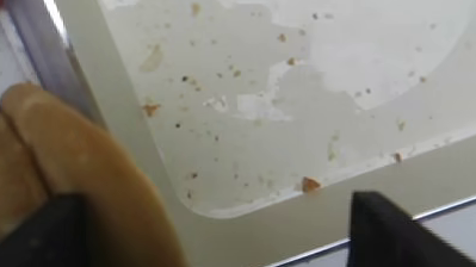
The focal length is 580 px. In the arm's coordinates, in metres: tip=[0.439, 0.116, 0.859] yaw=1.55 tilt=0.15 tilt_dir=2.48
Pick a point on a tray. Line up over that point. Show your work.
Tray: pixel (357, 16)
Spot straight below the gripper: (192, 123)
Error right in the picture: about 0.054 m
Error up in the picture: about 0.035 m
Picture right, in the arm's axes = (cos(yaw), sin(yaw)) = (cos(1.55), sin(1.55)) = (0.021, 1.000)
Picture up, in the arm's axes = (-sin(yaw), cos(yaw)) = (-1.000, 0.021)
Move = error right * picture right + error up * picture up = 0.054 * (0.021, 1.000) + 0.035 * (-1.000, 0.021) = (-0.034, 0.055) m
Goal = tip + move = (0.439, 0.116) + (-0.034, 0.055) = (0.405, 0.171) m
Distance to move = sqrt((-0.034)^2 + 0.055^2) = 0.065 m
Already lined up (within 0.02 m)? 0.065 >= 0.02, so no
